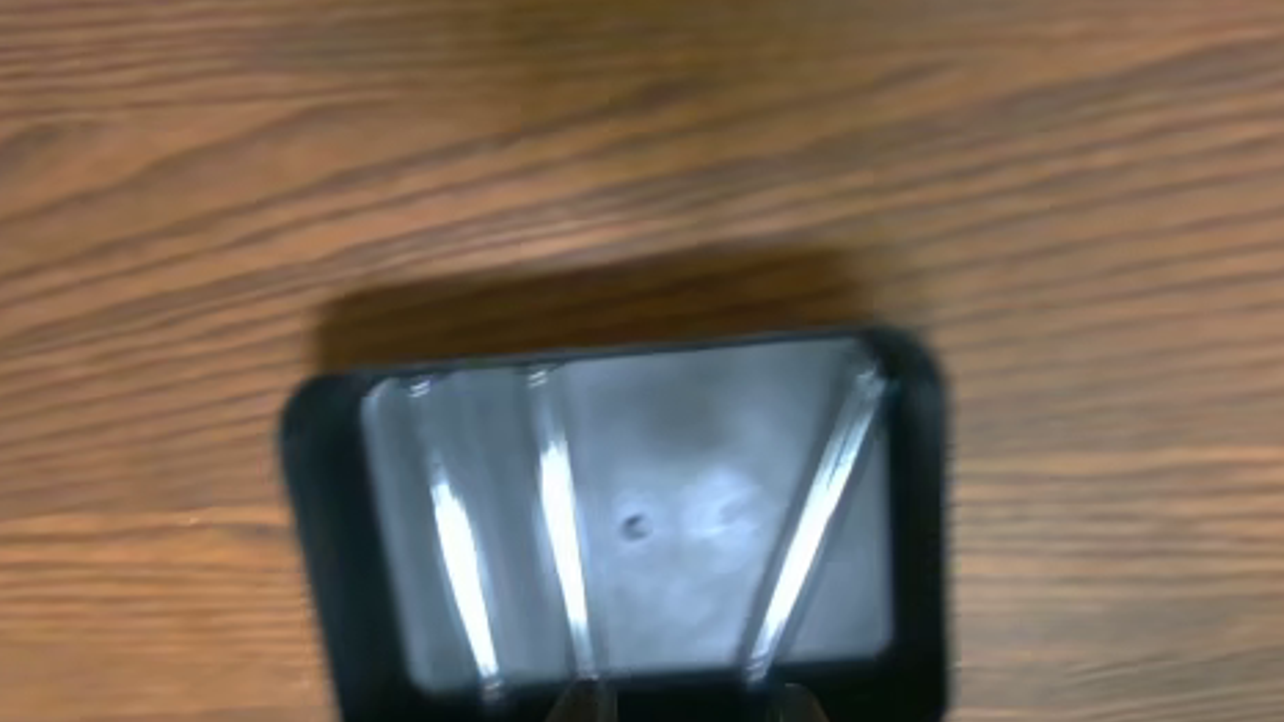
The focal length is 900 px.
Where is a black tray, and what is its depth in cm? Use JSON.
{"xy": [571, 505], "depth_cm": 28.9}
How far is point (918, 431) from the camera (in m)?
0.259
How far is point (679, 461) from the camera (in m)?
0.285
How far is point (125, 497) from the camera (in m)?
0.292
